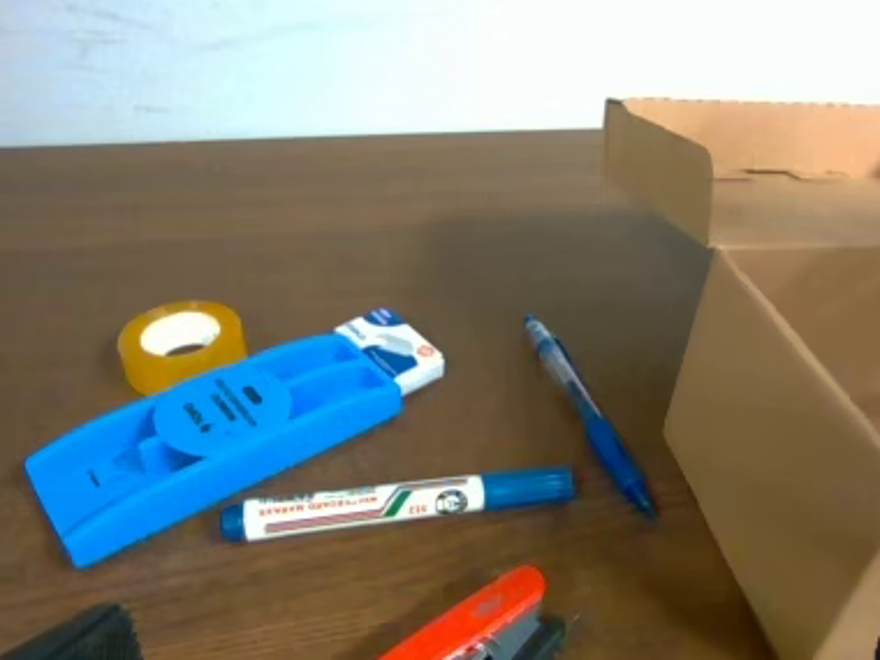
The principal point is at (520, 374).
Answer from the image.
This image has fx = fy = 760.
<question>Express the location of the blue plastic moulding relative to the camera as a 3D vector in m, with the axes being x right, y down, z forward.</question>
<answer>(-0.133, 0.030, 0.291)</answer>
